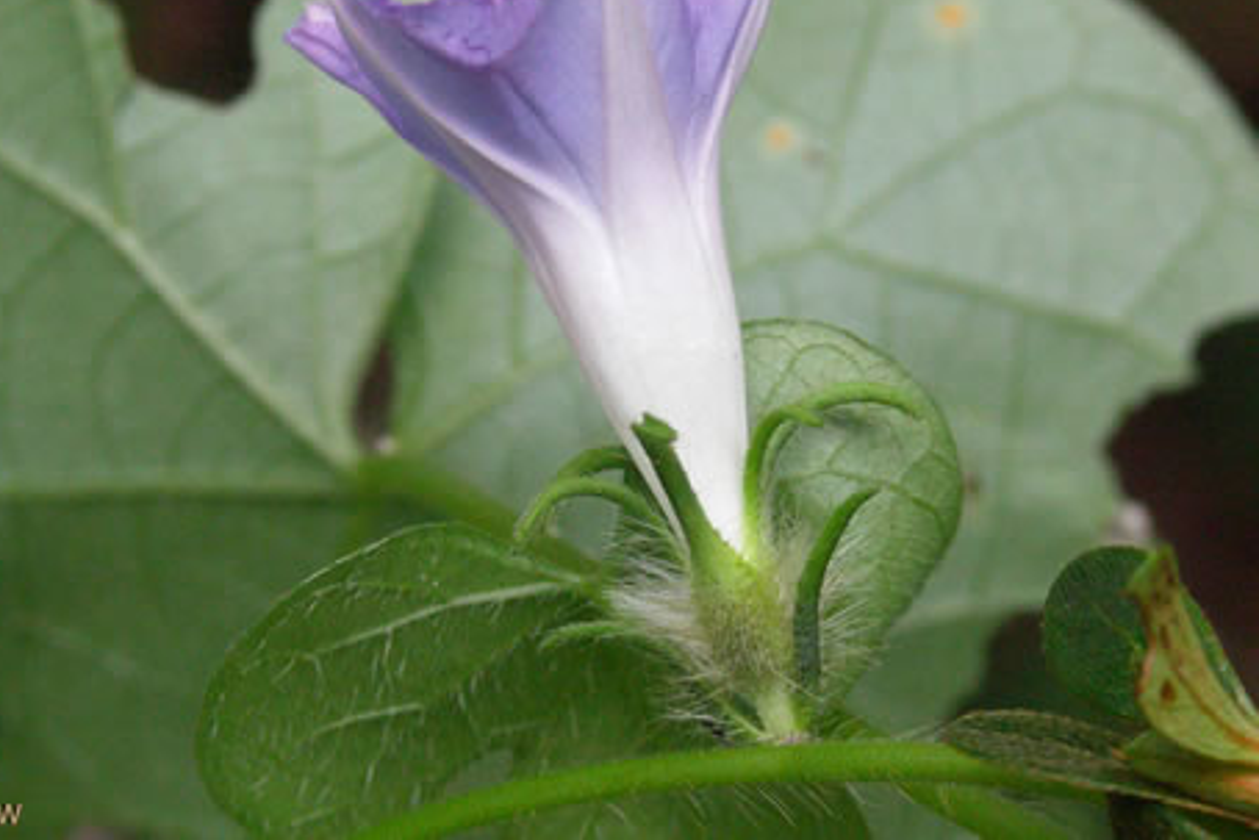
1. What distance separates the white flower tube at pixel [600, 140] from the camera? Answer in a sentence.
The distance between the camera and the white flower tube at pixel [600, 140] comes out to 0.14 m.
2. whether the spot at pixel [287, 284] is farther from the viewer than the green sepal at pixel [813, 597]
Yes
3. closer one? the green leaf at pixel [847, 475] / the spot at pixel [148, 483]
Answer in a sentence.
From the camera's viewpoint, the closer of the green leaf at pixel [847, 475] and the spot at pixel [148, 483] is the green leaf at pixel [847, 475].
